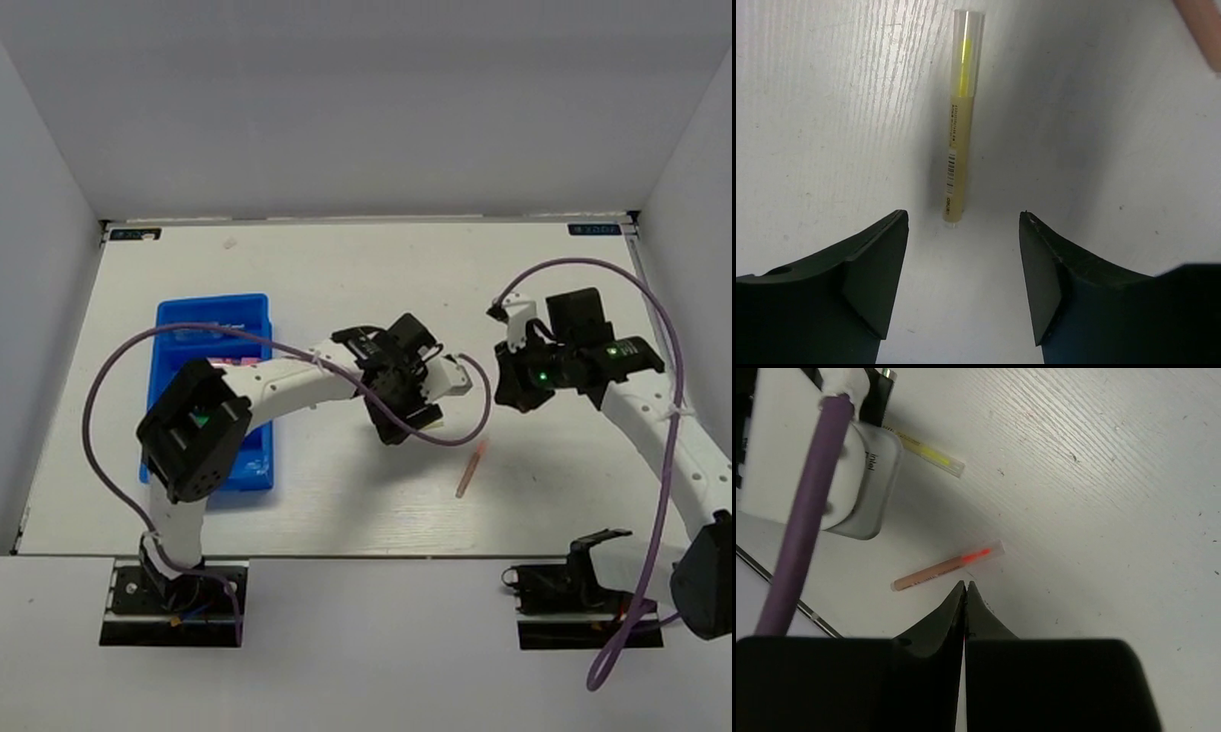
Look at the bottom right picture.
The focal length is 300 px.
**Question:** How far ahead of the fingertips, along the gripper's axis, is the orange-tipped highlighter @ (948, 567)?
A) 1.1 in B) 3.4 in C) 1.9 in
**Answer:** B)

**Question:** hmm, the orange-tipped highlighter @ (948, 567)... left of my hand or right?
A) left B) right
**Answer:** A)

